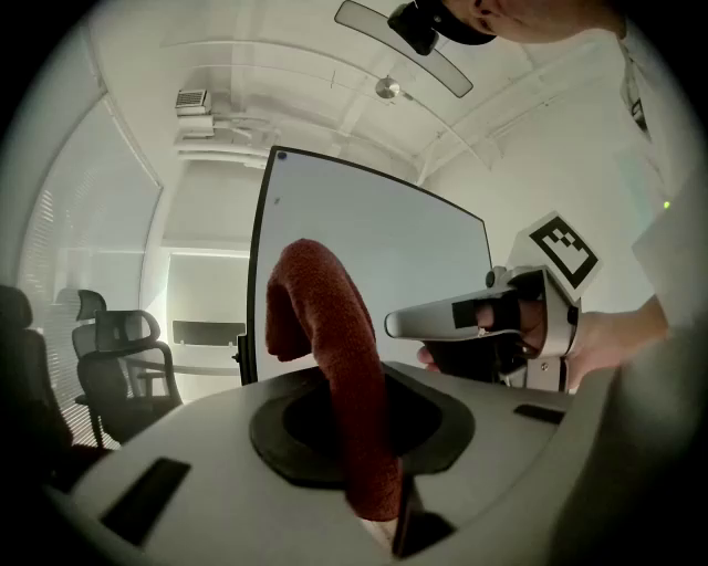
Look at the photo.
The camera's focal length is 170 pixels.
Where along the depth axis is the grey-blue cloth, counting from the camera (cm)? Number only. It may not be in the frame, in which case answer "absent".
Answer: absent
Hey, which is nearer the camera, the surface at [230, 240] or the cloth? It may not be in the frame, in which case answer "absent".
Answer: cloth
The surface at [332, 139] or the surface at [413, 219], which one's closer?
Answer: surface at [413, 219]
Could you estimate how far the surface at [291, 226] is from the camera (cm)? Number only.
Answer: 43.2
